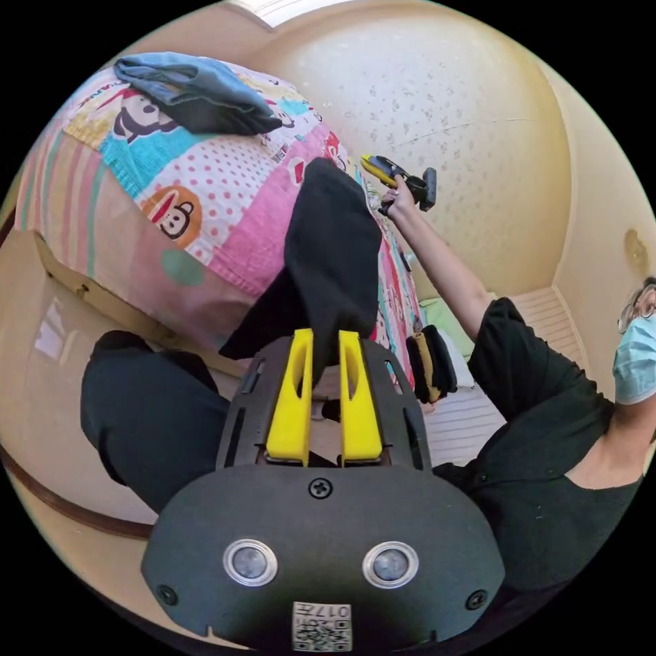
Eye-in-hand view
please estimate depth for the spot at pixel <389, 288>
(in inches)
About 41.1 in.
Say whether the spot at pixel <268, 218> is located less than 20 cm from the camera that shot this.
No.
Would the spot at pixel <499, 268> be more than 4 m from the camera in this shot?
No.
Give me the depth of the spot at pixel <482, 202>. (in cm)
About 162.6 cm.
